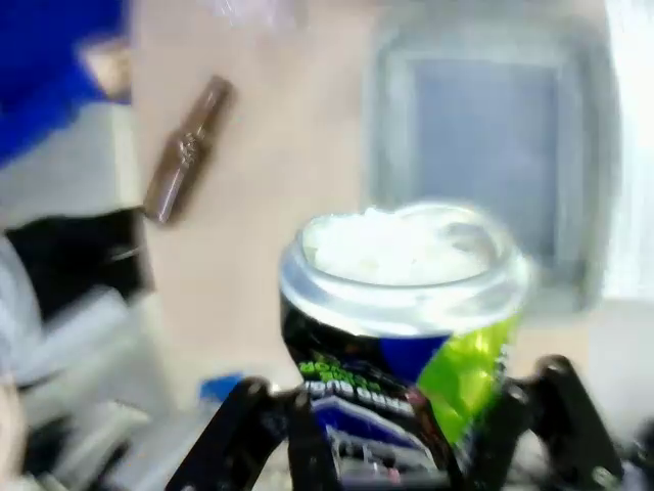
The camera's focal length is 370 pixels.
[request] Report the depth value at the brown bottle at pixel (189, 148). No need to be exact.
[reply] Approx. 0.40 m
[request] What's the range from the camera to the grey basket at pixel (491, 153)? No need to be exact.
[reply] Approx. 0.33 m
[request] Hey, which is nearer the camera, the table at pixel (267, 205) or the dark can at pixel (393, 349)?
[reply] The dark can
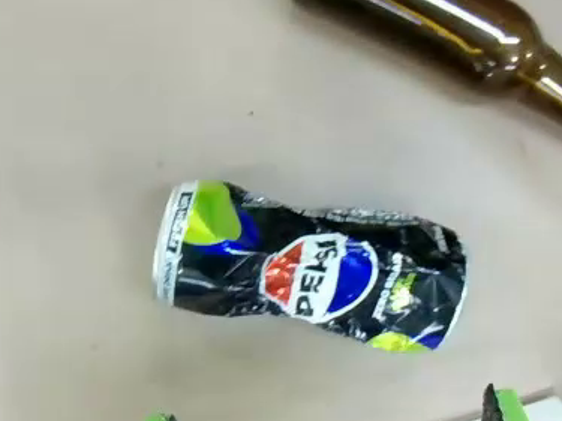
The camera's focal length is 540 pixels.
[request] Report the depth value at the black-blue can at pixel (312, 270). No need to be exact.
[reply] Approx. 0.22 m
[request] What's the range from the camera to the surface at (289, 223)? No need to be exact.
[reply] Approx. 0.23 m
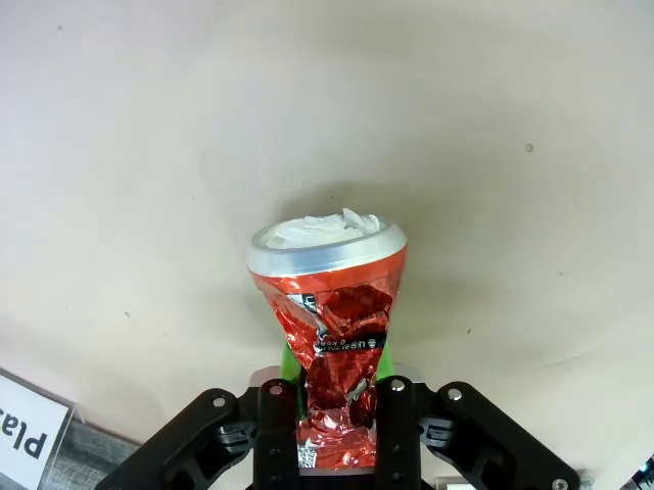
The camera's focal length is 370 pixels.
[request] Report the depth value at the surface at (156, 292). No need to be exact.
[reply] Approx. 0.16 m
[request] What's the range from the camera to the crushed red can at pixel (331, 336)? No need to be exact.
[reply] Approx. 0.10 m
